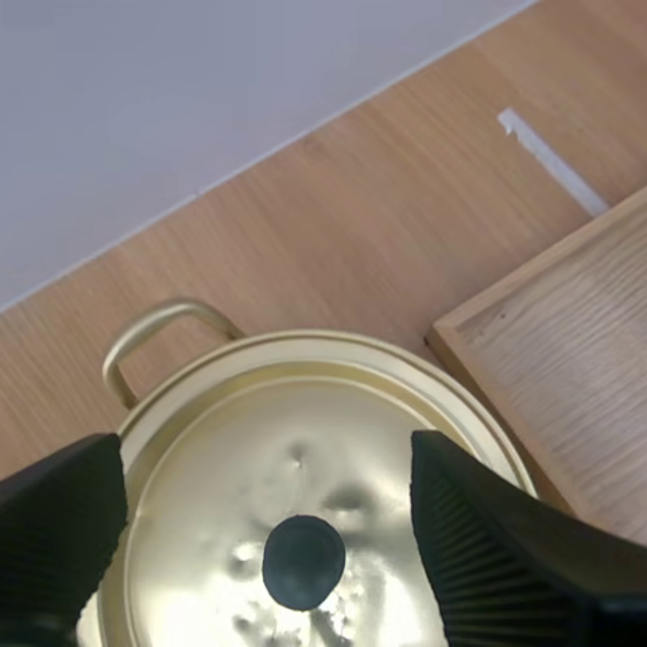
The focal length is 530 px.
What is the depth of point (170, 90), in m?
0.243
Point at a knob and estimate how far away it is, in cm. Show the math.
Position in the image: (302, 564)
Opposite edges: (280, 604), (323, 519)
Apparent span = sqrt((323 - 280)^2 + (604 - 519)^2) = 95 px
Actual span ≈ 3.0 cm
Depth = focal length * actual span / apparent span = 530 * 3.0 / 95 = 16.7 cm
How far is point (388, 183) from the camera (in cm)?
31.4
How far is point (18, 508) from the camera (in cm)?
7.8
